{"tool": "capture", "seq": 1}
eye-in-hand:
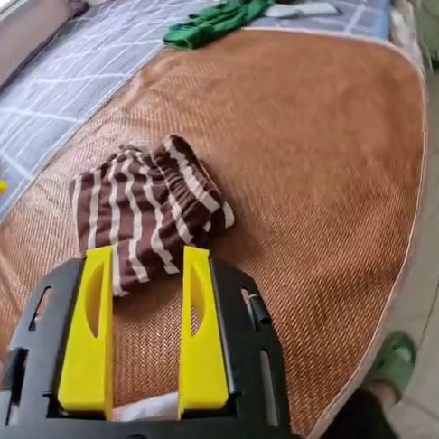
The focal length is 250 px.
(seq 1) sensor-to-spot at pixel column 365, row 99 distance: 15.8 inches
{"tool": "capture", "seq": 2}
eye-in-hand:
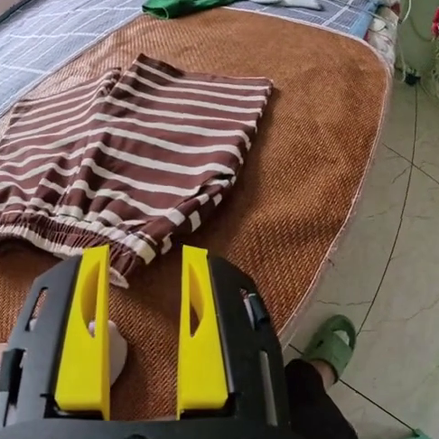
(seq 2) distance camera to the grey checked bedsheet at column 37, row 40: 27.6 inches
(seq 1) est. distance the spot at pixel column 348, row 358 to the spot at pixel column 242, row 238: 7.1 inches
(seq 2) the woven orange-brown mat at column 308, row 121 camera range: 14.6 inches
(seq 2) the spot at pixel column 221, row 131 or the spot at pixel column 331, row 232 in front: the spot at pixel column 331, row 232
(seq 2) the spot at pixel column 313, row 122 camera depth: 14.6 inches
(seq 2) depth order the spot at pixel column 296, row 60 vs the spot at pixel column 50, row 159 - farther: the spot at pixel column 296, row 60
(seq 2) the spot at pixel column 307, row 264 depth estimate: 10.5 inches
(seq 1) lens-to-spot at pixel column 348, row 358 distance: 8.7 inches
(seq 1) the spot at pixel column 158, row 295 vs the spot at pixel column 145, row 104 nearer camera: the spot at pixel column 158, row 295
